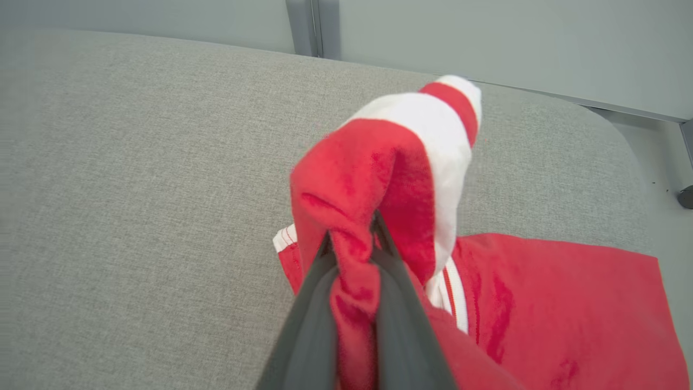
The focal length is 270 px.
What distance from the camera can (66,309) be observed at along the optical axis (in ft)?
0.604

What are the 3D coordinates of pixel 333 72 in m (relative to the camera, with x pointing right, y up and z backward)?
(-0.014, 0.133, -0.289)

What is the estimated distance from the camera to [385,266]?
0.075 m

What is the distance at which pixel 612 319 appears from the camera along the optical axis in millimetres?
179

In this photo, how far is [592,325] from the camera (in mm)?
176

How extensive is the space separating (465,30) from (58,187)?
661 millimetres

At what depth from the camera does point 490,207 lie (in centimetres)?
22.9

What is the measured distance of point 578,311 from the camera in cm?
17.8

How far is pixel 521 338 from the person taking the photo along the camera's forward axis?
167 millimetres

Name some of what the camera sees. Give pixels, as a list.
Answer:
- garment (390, 179)

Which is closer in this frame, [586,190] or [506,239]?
[506,239]

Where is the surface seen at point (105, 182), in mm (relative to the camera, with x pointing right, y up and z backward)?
(-203, 10, -218)

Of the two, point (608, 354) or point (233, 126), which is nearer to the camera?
point (608, 354)

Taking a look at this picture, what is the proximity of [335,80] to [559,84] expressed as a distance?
2.037ft

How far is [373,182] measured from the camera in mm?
79

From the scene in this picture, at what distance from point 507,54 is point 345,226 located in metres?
0.671

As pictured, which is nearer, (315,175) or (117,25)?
(315,175)

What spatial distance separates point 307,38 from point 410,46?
0.753ft
